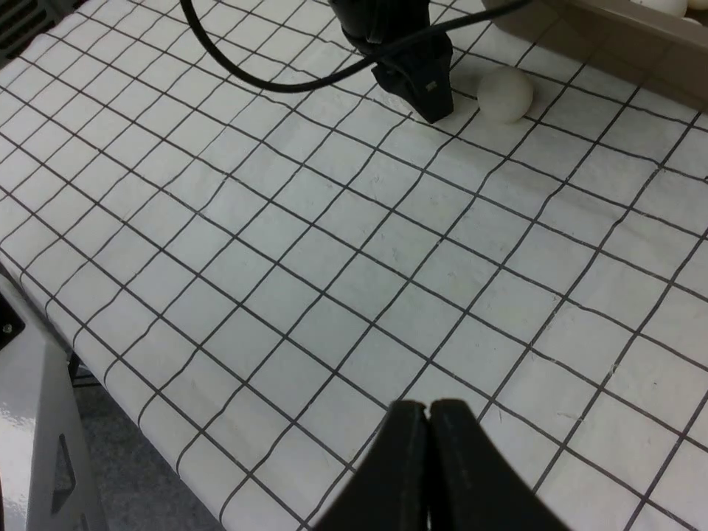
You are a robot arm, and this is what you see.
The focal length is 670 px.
I need to know if pixel (187, 339) is closer than 830 millimetres to the camera. Answer in JSON.
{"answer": true}
depth check: pixel (616, 327) vs pixel (434, 62), which is farther
Answer in JSON.
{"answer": "pixel (434, 62)"}
What depth would a depth sensor at the camera report for pixel (497, 333)? (Unit: mm) Answer in JSON.
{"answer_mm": 410}
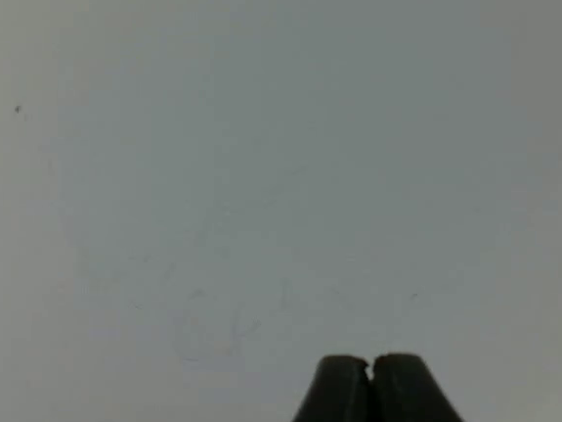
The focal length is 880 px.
I need to know if pixel (181, 102) is closer than 300 millimetres to the camera. Answer in JSON.
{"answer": false}
What depth would a depth sensor at the camera report for pixel (224, 34)? (Unit: mm) Answer in JSON.
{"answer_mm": 563}
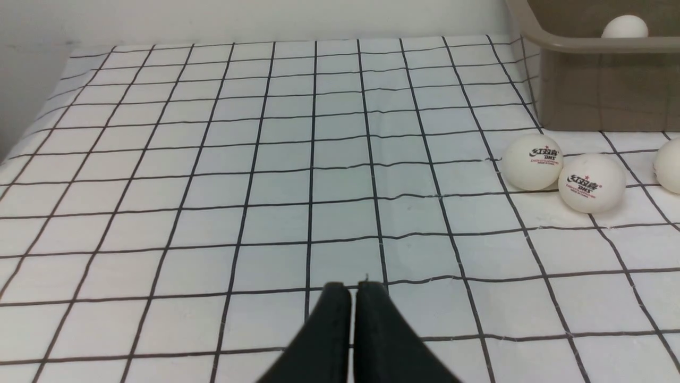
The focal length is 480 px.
I need to know if pixel (485, 358) is closer than 110 millimetres to the camera. Answer in JSON.
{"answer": false}
What depth would a depth sensor at the camera report for pixel (62, 261)? (Unit: mm) Answer in JSON.
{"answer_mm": 308}
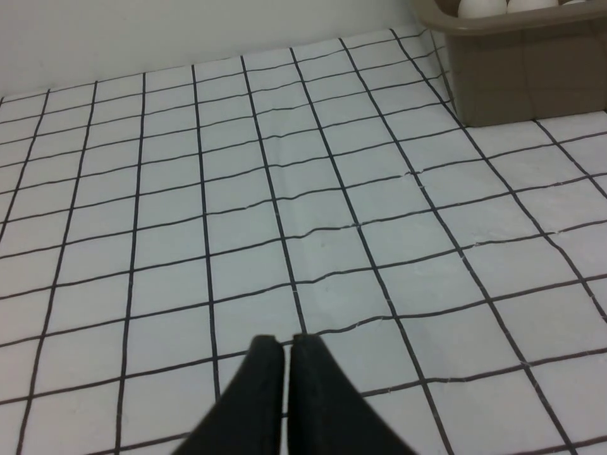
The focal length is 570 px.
I need to know if pixel (180, 424) is closer than 100 millimetres to the camera. Answer in JSON.
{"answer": false}
What depth would a depth sensor at the camera report for pixel (557, 148)? (Unit: mm) Answer in JSON.
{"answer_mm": 385}
